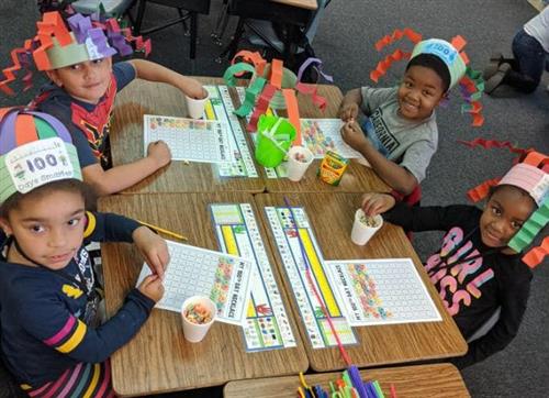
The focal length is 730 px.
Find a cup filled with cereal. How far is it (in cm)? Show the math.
Pixel: (198, 317)
Edge pixels: (192, 342), (202, 296)
Size in the image = sqrt((202 - 192)^2 + (342 - 296)^2) = 47 px
Real size ≈ 10.4 cm
Distance = focal length * real size / size in the image = 730 * 10.4 / 47 = 161.5 cm
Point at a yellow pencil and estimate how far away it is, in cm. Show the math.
Pixel: (163, 230)
Edge pixels: (137, 220), (186, 240)
Size in the image = sqrt((186 - 137)^2 + (240 - 220)^2) = 53 px
Real size ≈ 12.8 cm
Distance = focal length * real size / size in the image = 730 * 12.8 / 53 = 176.3 cm
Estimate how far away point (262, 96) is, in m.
2.141
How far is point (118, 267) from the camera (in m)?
1.731
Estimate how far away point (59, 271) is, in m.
1.640
